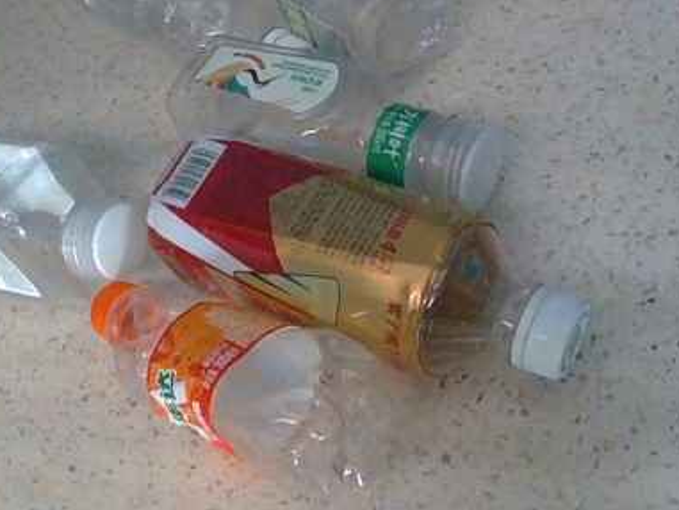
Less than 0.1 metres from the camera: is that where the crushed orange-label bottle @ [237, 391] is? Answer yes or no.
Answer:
No
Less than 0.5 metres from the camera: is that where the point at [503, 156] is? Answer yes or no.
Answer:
Yes
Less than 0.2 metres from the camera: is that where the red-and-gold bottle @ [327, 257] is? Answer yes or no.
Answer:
No
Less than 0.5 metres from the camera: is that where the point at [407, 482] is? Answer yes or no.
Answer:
Yes
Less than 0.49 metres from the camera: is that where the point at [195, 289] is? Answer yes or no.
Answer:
Yes
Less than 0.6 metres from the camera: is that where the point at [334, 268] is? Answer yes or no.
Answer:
Yes
